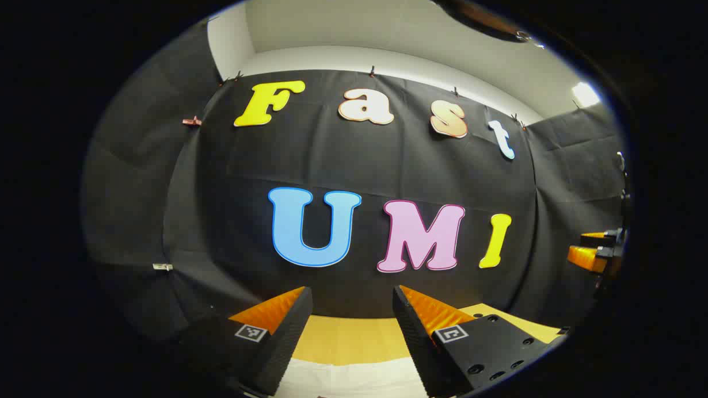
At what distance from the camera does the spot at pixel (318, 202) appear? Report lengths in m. 0.629
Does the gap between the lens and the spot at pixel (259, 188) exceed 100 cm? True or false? false
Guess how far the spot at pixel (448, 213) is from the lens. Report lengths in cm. 66.3
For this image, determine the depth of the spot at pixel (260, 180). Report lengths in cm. 61.6
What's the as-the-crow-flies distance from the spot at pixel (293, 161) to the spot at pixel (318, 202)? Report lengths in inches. 7.5
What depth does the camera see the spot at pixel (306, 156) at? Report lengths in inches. 25.0
